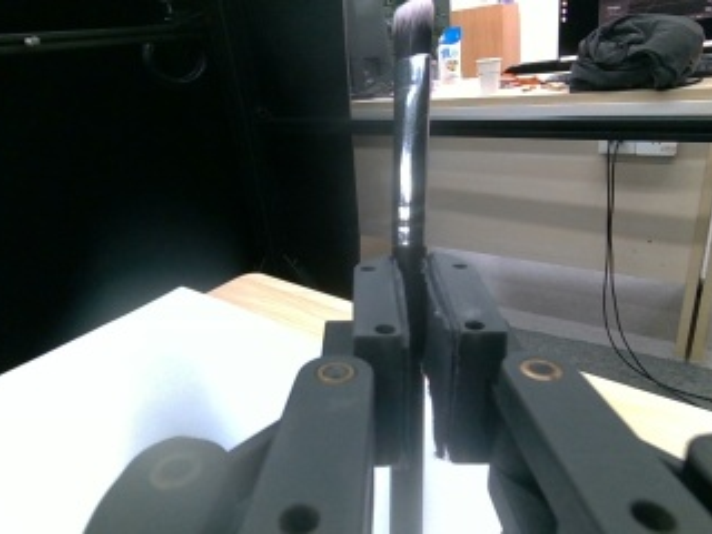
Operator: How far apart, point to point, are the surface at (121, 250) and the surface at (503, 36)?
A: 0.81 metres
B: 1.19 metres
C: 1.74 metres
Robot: C
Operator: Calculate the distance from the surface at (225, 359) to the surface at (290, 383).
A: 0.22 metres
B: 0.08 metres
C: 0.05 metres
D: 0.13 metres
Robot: B
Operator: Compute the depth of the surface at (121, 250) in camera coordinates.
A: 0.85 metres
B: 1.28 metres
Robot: B
